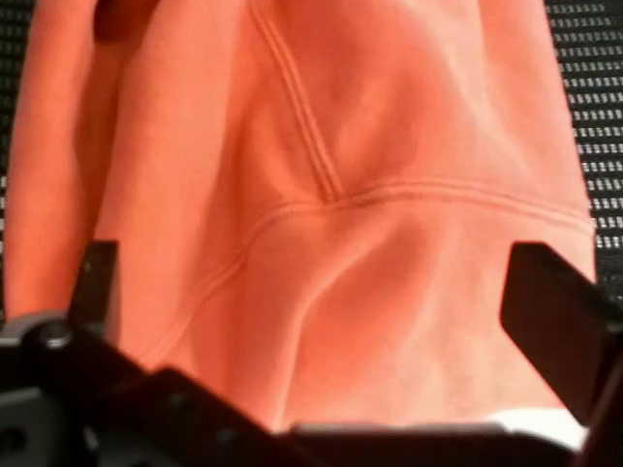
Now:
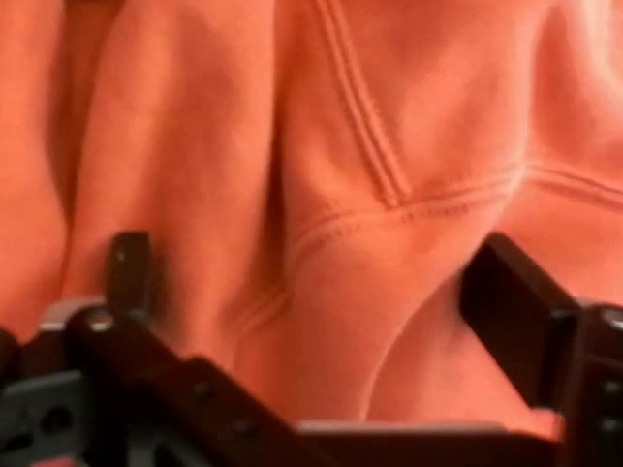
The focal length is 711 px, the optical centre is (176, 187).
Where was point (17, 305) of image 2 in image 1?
[54, 267]
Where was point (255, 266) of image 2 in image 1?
[219, 238]
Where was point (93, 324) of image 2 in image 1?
on the gripper
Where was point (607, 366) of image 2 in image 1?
on the gripper
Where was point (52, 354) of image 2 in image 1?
on the gripper
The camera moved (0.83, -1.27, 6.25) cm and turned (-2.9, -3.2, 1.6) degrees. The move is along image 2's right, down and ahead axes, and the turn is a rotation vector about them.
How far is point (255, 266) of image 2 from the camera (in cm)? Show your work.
Match in image 1: (219, 238)
Lens distortion: small
Without the rotation = (219, 238) rotated by (2.9, 3.2, -1.6) degrees = (260, 200)
Parallax in y = 200 - 266 = -66 px
Pixels from centre = 200 - 187 = 13 px
Depth = (focal length * move down - pixels from centre * move ahead) / parallax = (711 * (-1.27) - 13 * 6.25) / (-66) = (-902.97 - 81.25) / (-66) = -984.22 / (-66) = 14.9 cm
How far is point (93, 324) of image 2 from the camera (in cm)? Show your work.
Match in image 1: it moves with the camera, so can't triangulate
Depth by eye ~ 11.7 cm
